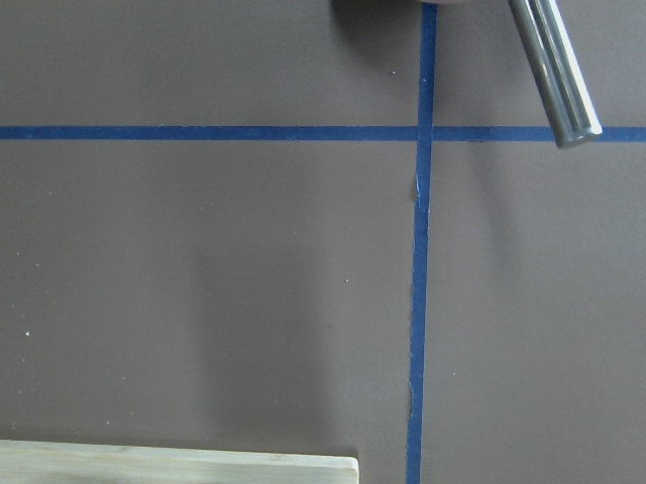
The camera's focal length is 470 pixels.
est. distance the surface at (127, 120) to the surface at (153, 208)	0.066 meters
the surface at (254, 270) depth	0.342 meters
the surface at (598, 467) distance from lens	0.333 meters
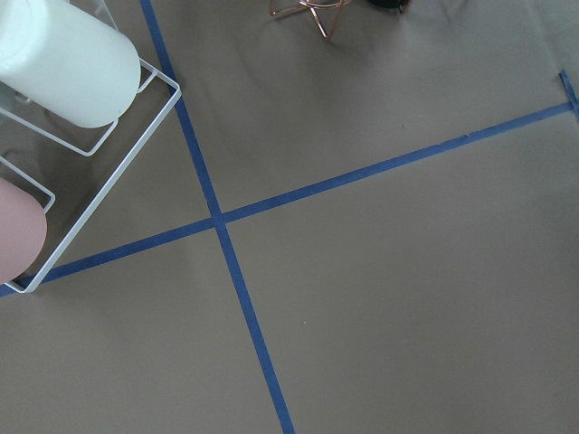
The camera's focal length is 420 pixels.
est. distance the surface at (166, 135) to the surface at (94, 64)	0.130 meters
the surface at (294, 284) depth	0.394 meters
the surface at (198, 369) distance from lens	0.374 meters
